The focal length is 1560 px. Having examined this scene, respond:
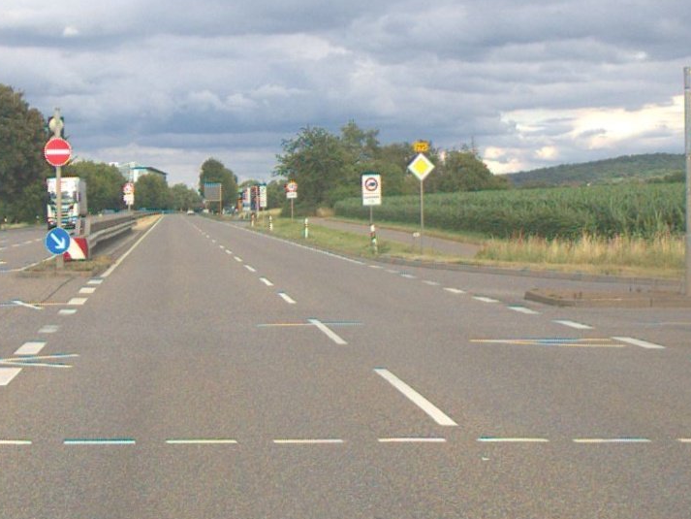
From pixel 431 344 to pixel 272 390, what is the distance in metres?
5.35

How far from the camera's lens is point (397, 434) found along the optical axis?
1087 centimetres

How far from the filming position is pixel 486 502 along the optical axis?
8.30 metres

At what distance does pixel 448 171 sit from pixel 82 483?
127 feet

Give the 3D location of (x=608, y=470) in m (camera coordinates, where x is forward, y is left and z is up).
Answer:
(9.53, -1.55, -1.19)

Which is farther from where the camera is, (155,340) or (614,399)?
(155,340)

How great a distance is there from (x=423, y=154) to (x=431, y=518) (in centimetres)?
3922

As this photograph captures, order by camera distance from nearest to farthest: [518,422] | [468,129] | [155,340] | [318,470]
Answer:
[318,470], [518,422], [155,340], [468,129]

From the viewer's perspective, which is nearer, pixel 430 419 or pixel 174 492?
pixel 174 492

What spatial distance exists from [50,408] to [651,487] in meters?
5.04

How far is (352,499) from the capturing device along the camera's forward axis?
839cm

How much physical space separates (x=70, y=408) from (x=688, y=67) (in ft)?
57.3

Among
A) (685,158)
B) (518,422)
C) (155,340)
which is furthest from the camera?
(685,158)

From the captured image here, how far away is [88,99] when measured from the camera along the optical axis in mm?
35250

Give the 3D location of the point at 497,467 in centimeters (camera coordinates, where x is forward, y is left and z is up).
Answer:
(954, -90, -118)

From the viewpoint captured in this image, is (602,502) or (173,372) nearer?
(602,502)

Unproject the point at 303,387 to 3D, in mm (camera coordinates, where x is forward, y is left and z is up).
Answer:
(13716, 372, -1060)

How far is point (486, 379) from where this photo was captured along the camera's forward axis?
14.6 metres

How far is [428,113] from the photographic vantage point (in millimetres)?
47105

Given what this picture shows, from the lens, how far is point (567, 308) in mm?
25782

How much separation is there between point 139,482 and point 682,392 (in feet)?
21.5

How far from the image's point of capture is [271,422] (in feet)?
37.6

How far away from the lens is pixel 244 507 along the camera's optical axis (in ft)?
26.6
